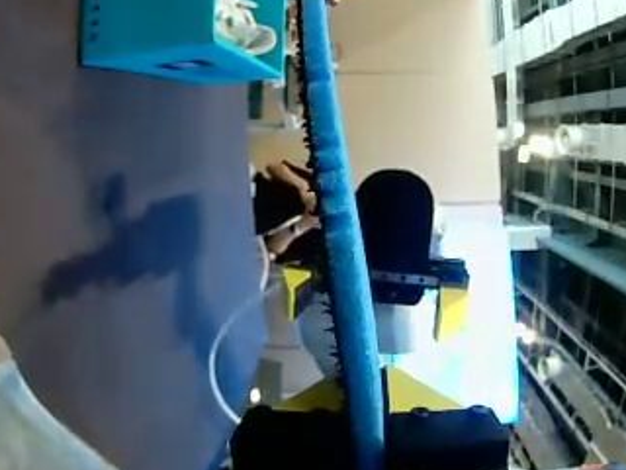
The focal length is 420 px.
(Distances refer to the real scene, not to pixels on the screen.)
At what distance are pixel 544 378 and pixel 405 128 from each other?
6164 millimetres

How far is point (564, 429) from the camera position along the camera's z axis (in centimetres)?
557.0

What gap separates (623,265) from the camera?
4.701 meters

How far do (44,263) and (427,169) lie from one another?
224.2 cm

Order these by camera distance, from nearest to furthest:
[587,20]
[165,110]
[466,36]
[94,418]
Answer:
[94,418] < [165,110] < [466,36] < [587,20]

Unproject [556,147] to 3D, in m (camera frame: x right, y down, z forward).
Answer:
(3.941, -1.401, 5.801)

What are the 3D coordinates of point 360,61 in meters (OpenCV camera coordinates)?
(0.266, -1.032, 2.310)

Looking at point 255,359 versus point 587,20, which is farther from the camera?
point 587,20

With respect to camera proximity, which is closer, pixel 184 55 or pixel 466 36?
pixel 184 55

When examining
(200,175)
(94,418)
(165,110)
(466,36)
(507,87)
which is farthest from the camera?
(507,87)

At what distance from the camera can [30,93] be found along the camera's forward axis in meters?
0.258

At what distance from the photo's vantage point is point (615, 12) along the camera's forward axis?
3561mm

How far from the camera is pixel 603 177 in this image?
5194 mm

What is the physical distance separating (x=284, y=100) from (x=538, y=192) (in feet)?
21.216

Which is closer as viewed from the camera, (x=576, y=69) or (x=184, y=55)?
(x=184, y=55)

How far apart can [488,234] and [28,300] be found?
2151 mm

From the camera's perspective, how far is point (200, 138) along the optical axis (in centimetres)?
66.0

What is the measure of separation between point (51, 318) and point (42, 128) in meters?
0.154

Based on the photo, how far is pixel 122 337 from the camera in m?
0.411

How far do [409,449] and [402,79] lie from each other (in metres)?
2.476

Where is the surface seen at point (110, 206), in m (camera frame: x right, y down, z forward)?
(-0.215, -0.026, 0.400)

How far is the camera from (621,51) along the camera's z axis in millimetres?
4111

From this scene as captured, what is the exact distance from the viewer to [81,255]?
34.5 cm
